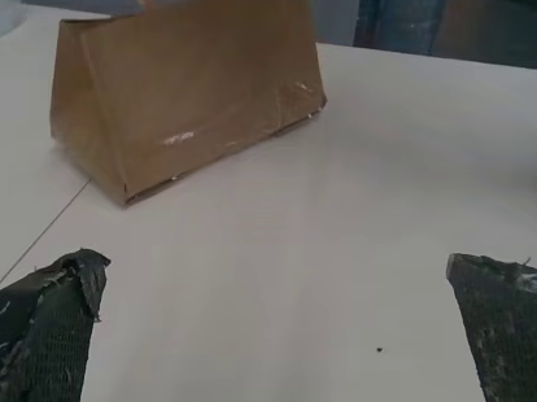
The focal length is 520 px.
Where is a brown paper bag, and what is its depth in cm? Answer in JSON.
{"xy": [166, 88], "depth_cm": 35.6}
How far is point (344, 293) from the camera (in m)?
0.309
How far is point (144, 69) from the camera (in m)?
0.341
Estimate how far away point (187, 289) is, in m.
0.314
